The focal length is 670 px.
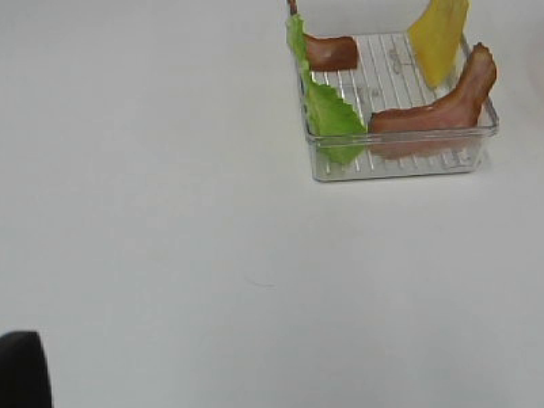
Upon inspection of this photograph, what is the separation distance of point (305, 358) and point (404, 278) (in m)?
0.085

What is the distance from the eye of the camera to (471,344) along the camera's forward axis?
15.56 inches

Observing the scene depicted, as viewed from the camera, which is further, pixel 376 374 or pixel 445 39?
pixel 445 39

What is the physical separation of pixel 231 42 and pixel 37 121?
6.91 inches

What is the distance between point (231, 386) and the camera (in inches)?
15.13

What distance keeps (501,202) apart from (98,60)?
0.351 meters

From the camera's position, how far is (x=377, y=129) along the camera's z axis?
49.3 cm

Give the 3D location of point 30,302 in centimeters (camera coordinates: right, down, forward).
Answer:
(-14.7, 6.1, 42.5)

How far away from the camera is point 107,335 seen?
0.409 meters

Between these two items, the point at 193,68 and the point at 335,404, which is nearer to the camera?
the point at 335,404

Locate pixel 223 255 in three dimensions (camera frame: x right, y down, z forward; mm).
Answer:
(-32, 34, 444)

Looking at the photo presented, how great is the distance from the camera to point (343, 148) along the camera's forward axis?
0.470 metres

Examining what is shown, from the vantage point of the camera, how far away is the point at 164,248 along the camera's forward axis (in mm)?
450

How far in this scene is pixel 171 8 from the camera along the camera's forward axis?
628mm

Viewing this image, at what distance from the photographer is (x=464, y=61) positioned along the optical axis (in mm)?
516

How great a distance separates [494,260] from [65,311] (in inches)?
10.78

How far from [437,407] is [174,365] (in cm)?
15.2

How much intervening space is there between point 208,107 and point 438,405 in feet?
0.956

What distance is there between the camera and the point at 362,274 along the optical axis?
431mm

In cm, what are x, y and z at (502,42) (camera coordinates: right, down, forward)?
(20.6, -14.4, 58.7)

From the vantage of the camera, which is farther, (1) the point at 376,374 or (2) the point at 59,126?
(2) the point at 59,126
